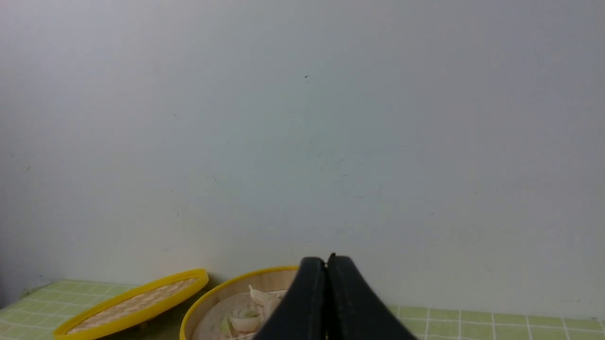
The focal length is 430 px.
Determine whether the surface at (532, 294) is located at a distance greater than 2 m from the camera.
no

